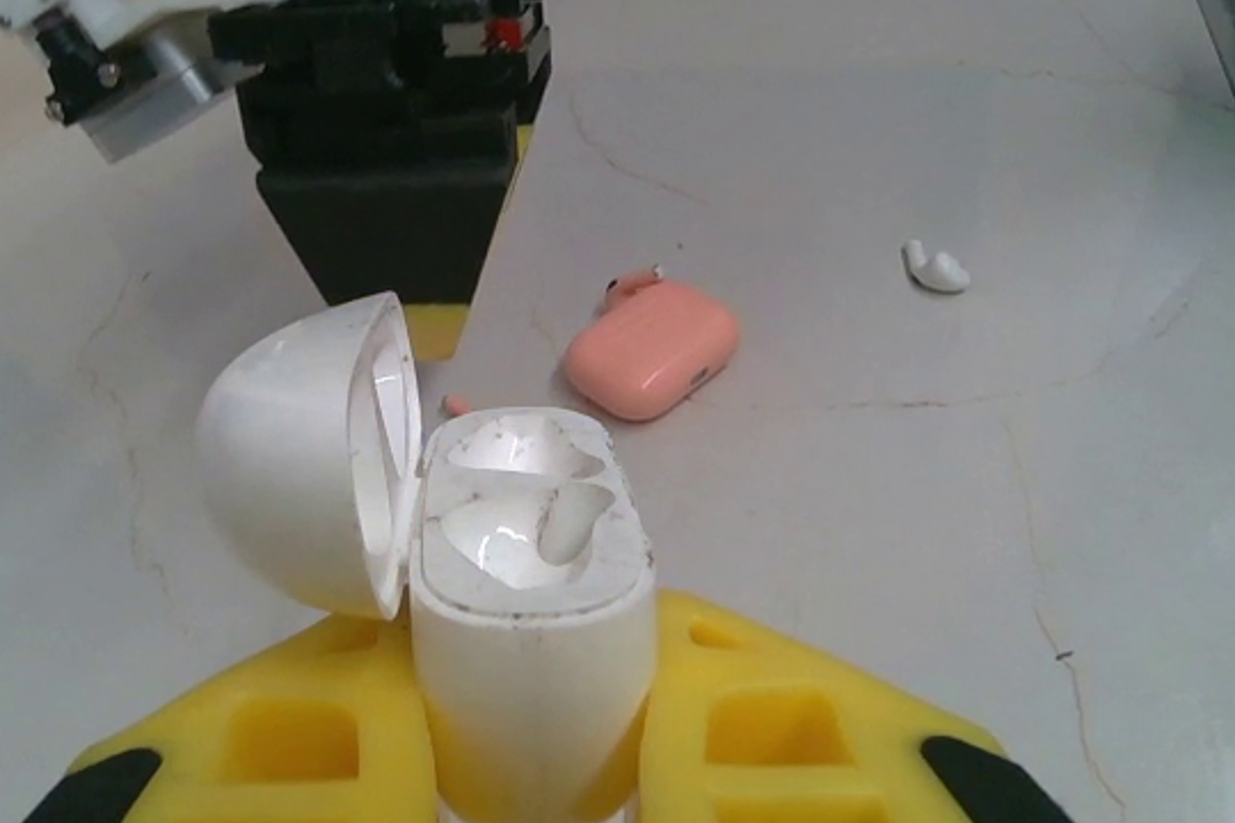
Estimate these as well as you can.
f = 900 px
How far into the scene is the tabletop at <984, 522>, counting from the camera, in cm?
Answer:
25.7 cm
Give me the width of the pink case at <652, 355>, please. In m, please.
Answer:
0.045 m
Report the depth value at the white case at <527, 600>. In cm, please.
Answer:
6.7 cm
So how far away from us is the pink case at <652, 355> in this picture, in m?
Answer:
0.308 m
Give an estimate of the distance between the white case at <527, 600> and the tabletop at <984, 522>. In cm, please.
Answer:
23.4 cm
